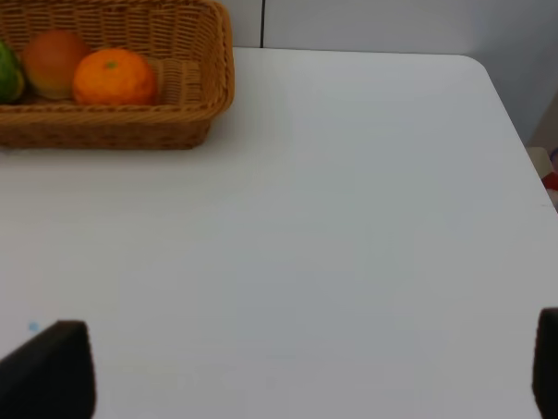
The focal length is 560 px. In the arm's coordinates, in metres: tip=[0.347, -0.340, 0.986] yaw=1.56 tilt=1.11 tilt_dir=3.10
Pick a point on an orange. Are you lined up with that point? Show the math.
Orange: pixel (114, 78)
Where the gripper would land, going straight down: below the image
Offset right in the image ≈ -0.151 m
Offset up in the image ≈ 0.355 m
Image right, in the arm's axes = (cos(yaw), sin(yaw)) = (cos(1.56), sin(1.56)) = (0.011, 1.000)
Image up, in the arm's axes = (-sin(yaw), cos(yaw)) = (-1.000, 0.011)
Move = offset right × image right + offset up × image up = -0.151 × (0.011, 1.000) + 0.355 × (-1.000, 0.011) = (-0.357, -0.147) m
Goal = tip + move = (0.347, -0.340) + (-0.357, -0.147) = (-0.010, -0.487) m
Length of the move = √((-0.357)² + (-0.147)²) = 0.386 m
Lined up (within 0.02 m)? 0.386 ≥ 0.02, so no
